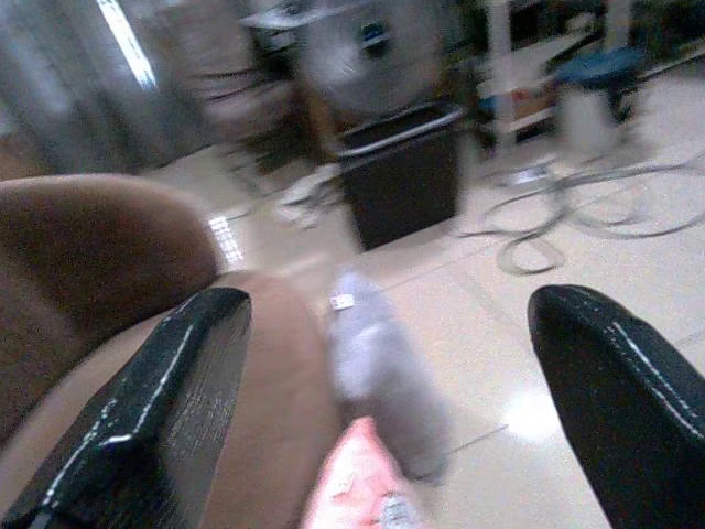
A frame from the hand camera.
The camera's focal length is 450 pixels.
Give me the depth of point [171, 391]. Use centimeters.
That's 6 cm.

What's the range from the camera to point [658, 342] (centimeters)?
Its depth is about 7 cm.

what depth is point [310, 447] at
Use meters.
Estimated at 0.58 m.

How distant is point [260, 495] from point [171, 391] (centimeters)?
About 53 cm, straight-line.

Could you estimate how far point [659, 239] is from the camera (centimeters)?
About 121 cm from the camera.

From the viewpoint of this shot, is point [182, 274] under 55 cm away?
No

